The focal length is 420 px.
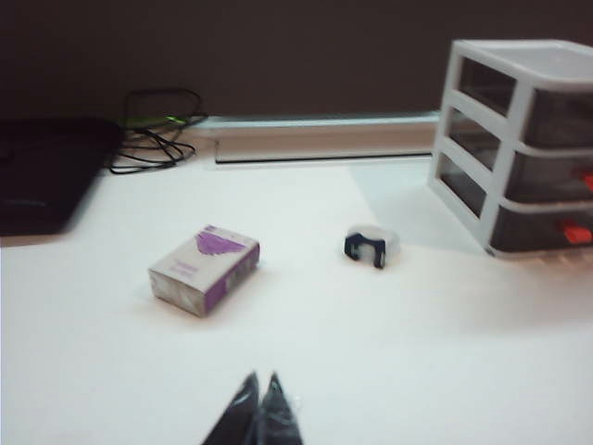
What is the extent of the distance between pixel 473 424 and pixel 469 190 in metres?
0.25

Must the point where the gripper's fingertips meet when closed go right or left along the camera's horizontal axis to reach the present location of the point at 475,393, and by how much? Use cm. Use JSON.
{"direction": "right", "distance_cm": 11.5}

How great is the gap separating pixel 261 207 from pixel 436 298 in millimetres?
207

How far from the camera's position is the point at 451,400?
0.26 m

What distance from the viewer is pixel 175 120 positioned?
62.6 cm

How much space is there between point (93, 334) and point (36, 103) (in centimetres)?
44.4

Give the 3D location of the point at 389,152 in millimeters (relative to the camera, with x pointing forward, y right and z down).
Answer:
(588, 119, -99)

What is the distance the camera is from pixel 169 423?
0.24m

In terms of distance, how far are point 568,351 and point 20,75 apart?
68.9 centimetres

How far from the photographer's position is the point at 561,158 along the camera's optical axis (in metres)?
0.34

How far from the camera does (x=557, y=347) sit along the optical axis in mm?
295

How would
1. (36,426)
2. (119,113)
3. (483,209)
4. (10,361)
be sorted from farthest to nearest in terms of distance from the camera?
1. (119,113)
2. (483,209)
3. (10,361)
4. (36,426)

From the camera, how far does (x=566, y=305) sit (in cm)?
33.1

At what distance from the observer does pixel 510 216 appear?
1.187 ft

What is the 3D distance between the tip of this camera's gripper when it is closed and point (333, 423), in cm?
16.8

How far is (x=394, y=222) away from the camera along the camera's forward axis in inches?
17.00

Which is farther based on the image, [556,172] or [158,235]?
[158,235]

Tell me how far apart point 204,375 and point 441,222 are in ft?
0.92

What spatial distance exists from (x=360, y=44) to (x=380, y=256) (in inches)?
14.90

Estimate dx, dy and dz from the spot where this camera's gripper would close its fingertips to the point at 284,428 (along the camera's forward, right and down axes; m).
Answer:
(-0.017, 0.006, 0.000)

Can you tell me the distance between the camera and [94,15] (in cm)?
53.9

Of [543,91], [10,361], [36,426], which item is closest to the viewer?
[36,426]

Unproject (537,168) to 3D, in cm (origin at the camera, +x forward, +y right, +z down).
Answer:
(34.2, 18.9, -4.5)

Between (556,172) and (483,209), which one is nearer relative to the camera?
(556,172)

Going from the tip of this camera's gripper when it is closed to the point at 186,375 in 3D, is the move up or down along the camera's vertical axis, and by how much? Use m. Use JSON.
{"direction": "down", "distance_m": 0.058}

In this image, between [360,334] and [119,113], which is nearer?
[360,334]

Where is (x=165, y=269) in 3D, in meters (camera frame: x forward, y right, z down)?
(0.310, -0.102, 0.034)
